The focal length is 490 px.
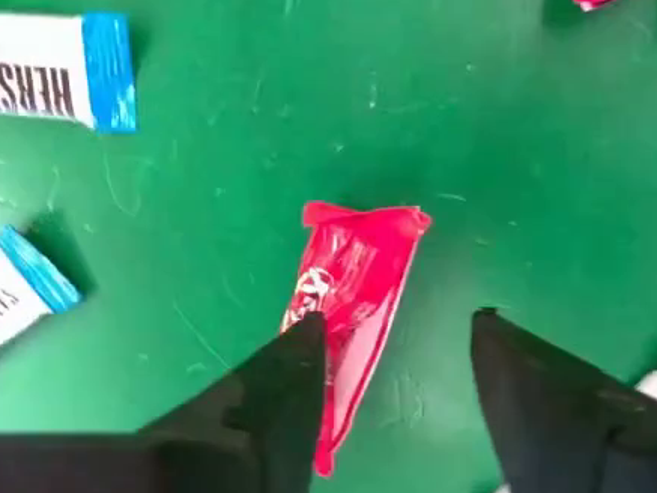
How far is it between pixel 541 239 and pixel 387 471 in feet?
0.313

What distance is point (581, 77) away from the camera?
12.5 centimetres

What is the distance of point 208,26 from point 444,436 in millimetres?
148

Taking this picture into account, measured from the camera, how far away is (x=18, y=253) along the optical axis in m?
0.168

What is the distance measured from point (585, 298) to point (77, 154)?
165 mm

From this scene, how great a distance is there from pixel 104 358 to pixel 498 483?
0.145 m

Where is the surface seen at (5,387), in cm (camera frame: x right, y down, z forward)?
(-12.5, 5.4, 19.4)

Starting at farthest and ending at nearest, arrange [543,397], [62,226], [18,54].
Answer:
[62,226] → [18,54] → [543,397]

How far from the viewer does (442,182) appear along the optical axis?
13.9cm

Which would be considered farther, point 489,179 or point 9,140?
point 9,140

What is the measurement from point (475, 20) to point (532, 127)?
32 mm

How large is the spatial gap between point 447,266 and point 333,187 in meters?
0.042

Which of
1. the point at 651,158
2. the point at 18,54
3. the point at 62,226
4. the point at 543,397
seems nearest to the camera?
the point at 543,397

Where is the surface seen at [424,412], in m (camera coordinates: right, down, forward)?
(0.032, 0.055, 0.159)

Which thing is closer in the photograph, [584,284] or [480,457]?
[584,284]

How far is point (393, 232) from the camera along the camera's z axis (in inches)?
4.81

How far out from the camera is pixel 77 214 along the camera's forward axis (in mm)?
168

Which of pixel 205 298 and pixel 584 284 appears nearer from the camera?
pixel 584 284

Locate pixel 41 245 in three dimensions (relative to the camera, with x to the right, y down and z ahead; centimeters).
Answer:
(-9.9, 0.0, 17.4)

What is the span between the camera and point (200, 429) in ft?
0.194

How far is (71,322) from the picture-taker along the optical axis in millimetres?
180

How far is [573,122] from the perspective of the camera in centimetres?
12.8

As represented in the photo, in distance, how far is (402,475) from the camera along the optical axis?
0.167 metres
